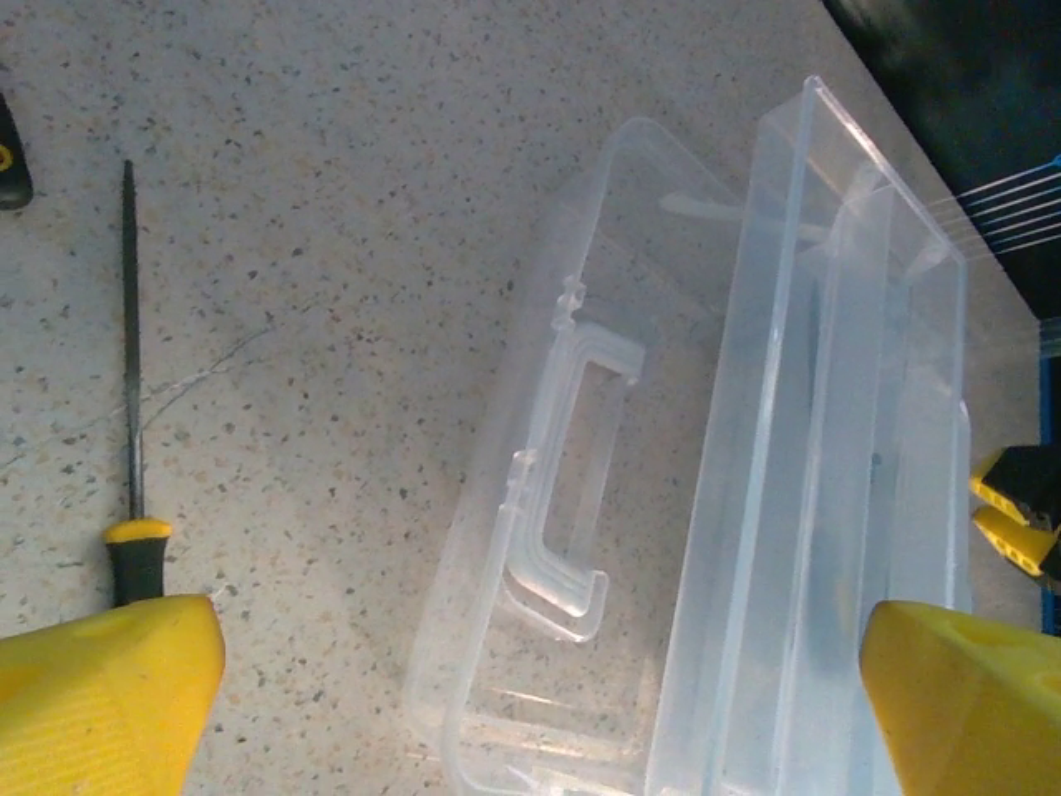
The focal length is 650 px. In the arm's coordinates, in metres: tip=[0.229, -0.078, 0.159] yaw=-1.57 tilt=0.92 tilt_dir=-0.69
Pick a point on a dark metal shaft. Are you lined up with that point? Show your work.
Dark metal shaft: at (130, 281)
Spot straight below the gripper: (248, 569)
Offset right in the image ≈ -0.043 m
Offset up in the image ≈ 0.088 m
Image right, in the arm's axes = (cos(yaw), sin(yaw)) = (cos(-1.57), sin(-1.57)) = (0.001, -1.000)
Image up, in the arm's axes = (-sin(yaw), cos(yaw)) = (1.000, 0.001)
Move = offset right × image right + offset up × image up = -0.043 × (0.001, -1.000) + 0.088 × (1.000, 0.001) = (0.088, 0.043) m
Goal = tip + move = (0.229, -0.078) + (0.088, 0.043) = (0.317, -0.035) m
Length of the move = √(0.088² + 0.043²) = 0.098 m
Lined up (within 0.02 m)? 0.098 ≥ 0.02, so no
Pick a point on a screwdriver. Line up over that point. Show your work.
Screwdriver: at (135, 539)
Spot straight below the gripper: (248, 569)
Offset right in the image ≈ -0.035 m
Offset up in the image ≈ 0.010 m
Image right, in the arm's axes = (cos(yaw), sin(yaw)) = (cos(-1.57), sin(-1.57)) = (0.001, -1.000)
Image up, in the arm's axes = (-sin(yaw), cos(yaw)) = (1.000, 0.001)
Move = offset right × image right + offset up × image up = -0.035 × (0.001, -1.000) + 0.010 × (1.000, 0.001) = (0.010, 0.035) m
Goal = tip + move = (0.229, -0.078) + (0.010, 0.035) = (0.239, -0.043) m
Length of the move = √(0.010² + 0.035²) = 0.036 m
Lined up already (within 0.02 m)? 0.036 ≥ 0.02, so no
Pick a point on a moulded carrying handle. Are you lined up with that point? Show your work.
Moulded carrying handle: at (572, 587)
Spot straight below the gripper: (248, 569)
Offset right in the image ≈ 0.129 m
Offset up in the image ≈ -0.012 m
Image right, in the arm's axes = (cos(yaw), sin(yaw)) = (cos(-1.57), sin(-1.57)) = (0.001, -1.000)
Image up, in the arm's axes = (-sin(yaw), cos(yaw)) = (1.000, 0.001)
Move = offset right × image right + offset up × image up = 0.129 × (0.001, -1.000) + (-0.012) × (1.000, 0.001) = (-0.012, -0.129) m
Goal = tip + move = (0.229, -0.078) + (-0.012, -0.129) = (0.217, -0.207) m
Length of the move = √((-0.012)² + (-0.129)²) = 0.130 m
Lined up (within 0.02 m)? 0.130 ≥ 0.02, so no
